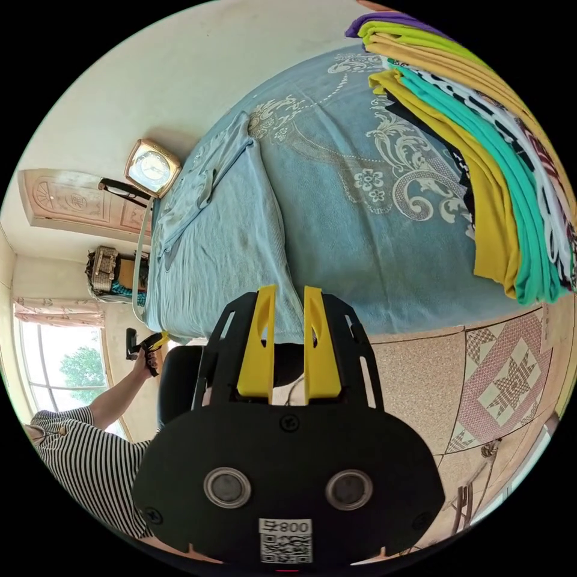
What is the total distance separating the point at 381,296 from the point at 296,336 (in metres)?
0.12

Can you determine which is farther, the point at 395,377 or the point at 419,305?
the point at 395,377

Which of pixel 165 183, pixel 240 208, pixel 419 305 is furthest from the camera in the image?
pixel 165 183

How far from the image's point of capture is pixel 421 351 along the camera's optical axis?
59.3cm

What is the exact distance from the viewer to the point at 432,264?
0.14 m

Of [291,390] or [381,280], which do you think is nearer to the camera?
[381,280]

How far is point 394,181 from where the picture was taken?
168 millimetres

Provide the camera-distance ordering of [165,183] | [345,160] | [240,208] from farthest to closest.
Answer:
[165,183]
[240,208]
[345,160]

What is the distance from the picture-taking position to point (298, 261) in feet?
0.78

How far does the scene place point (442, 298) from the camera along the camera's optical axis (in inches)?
5.37

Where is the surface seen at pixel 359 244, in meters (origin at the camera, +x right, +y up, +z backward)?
(0.082, 0.060, -0.188)

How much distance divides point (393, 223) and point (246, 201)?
296 millimetres

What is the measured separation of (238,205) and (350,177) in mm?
252

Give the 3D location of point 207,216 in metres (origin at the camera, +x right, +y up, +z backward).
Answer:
(-0.241, 0.225, -0.423)

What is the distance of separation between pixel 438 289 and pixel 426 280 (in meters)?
0.02

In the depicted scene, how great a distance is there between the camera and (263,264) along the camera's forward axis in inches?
10.77

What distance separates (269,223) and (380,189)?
17.3cm

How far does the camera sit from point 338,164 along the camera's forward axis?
213mm

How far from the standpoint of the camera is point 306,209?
9.47 inches

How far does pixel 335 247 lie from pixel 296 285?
7.4 centimetres

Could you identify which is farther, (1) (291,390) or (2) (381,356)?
(1) (291,390)

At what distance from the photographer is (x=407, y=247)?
15.7 centimetres

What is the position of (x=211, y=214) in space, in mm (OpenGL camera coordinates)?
(-223, 221, -411)
